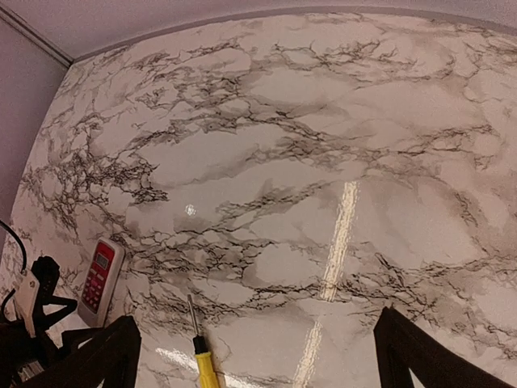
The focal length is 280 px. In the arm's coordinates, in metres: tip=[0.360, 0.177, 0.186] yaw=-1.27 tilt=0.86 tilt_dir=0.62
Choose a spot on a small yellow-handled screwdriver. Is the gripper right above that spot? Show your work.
Small yellow-handled screwdriver: at (203, 356)
Where the gripper would land: (317, 302)
Error right in the image ~ -0.117 m
Error up in the image ~ -0.060 m
Image right, in the arm's axes = (cos(yaw), sin(yaw)) = (cos(-1.27), sin(-1.27)) = (0.296, -0.955)
Image up, in the arm's axes = (-sin(yaw), cos(yaw)) = (0.955, 0.296)
Move = error right * image right + error up * image up = -0.117 * (0.296, -0.955) + (-0.060) * (0.955, 0.296) = (-0.092, 0.094) m
Goal = tip + move = (0.360, 0.177) + (-0.092, 0.094) = (0.268, 0.271) m
Distance to move = sqrt((-0.092)**2 + 0.094**2) = 0.132 m
Lined up (within 0.02 m)? 0.132 >= 0.02, so no
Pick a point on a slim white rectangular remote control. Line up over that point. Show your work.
Slim white rectangular remote control: at (108, 255)
Where the gripper would land: (317, 302)
Error right in the image ~ -0.270 m
Error up in the image ~ 0.051 m
Image right, in the arm's axes = (cos(yaw), sin(yaw)) = (cos(-1.27), sin(-1.27)) = (0.296, -0.955)
Image up, in the arm's axes = (-sin(yaw), cos(yaw)) = (0.955, 0.296)
Move = error right * image right + error up * image up = -0.270 * (0.296, -0.955) + 0.051 * (0.955, 0.296) = (-0.031, 0.273) m
Goal = tip + move = (0.360, 0.177) + (-0.031, 0.273) = (0.329, 0.450) m
Distance to move = sqrt((-0.031)**2 + 0.273**2) = 0.275 m
Already lined up (within 0.02 m)? 0.275 >= 0.02, so no
